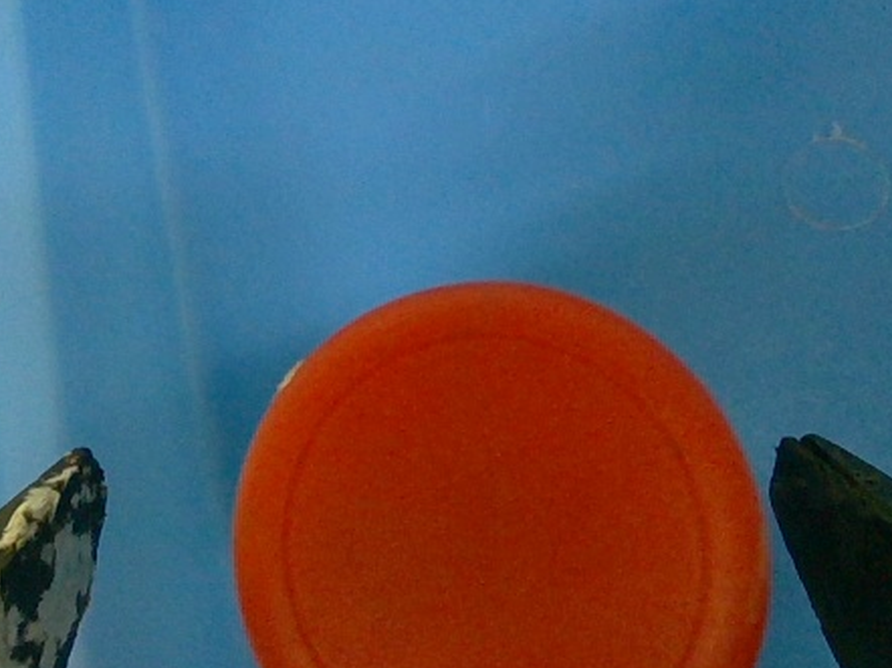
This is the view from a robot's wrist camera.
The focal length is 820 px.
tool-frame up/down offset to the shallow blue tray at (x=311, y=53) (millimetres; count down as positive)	-31
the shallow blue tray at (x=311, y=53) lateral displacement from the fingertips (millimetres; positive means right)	-18
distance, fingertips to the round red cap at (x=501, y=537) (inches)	1.6
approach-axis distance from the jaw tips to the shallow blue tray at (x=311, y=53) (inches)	3.1
